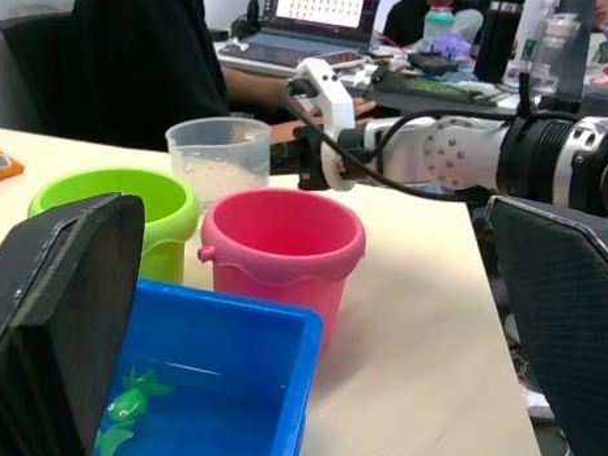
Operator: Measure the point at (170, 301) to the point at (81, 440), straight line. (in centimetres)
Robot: Just about 22.0 centimetres.
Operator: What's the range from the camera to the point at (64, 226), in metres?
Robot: It's 0.070 metres away.
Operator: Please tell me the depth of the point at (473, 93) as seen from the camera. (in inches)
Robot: Depth: 44.5 inches.
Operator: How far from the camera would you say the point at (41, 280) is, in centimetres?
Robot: Its depth is about 6.0 centimetres.
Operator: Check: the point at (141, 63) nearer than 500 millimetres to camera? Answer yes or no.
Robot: no
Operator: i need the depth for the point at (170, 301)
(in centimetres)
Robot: Close to 28.1 centimetres.
